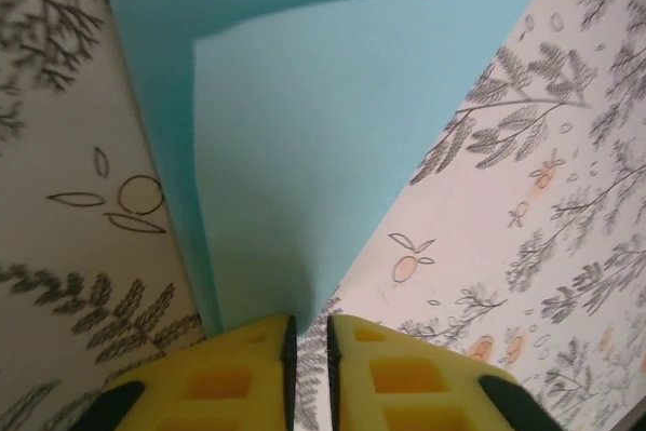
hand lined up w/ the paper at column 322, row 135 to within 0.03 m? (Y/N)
N.

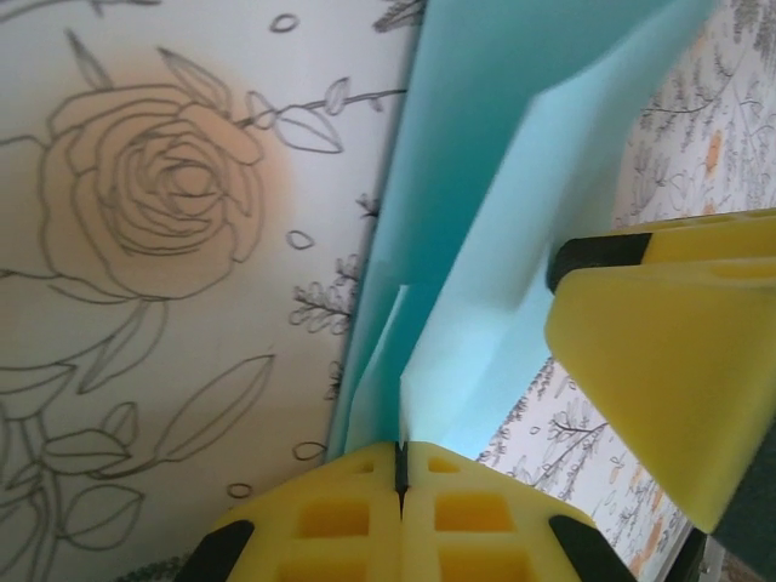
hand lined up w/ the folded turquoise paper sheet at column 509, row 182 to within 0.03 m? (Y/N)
N.

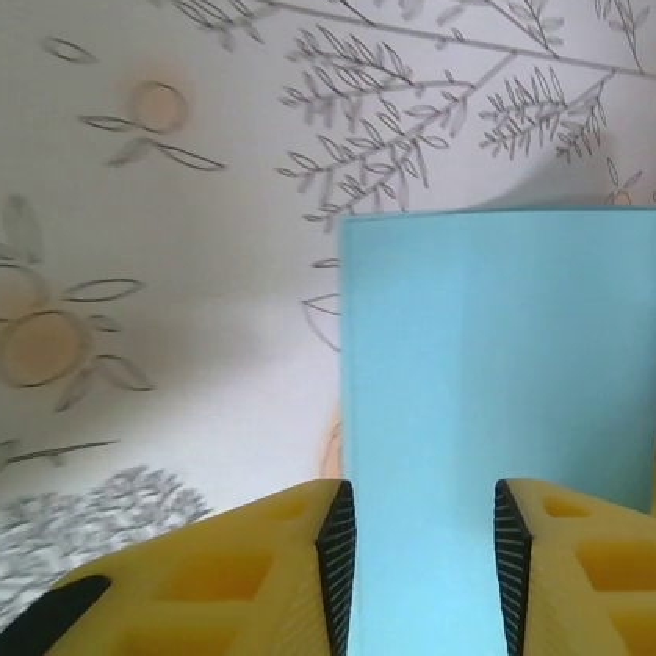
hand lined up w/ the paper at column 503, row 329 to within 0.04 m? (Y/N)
Y.

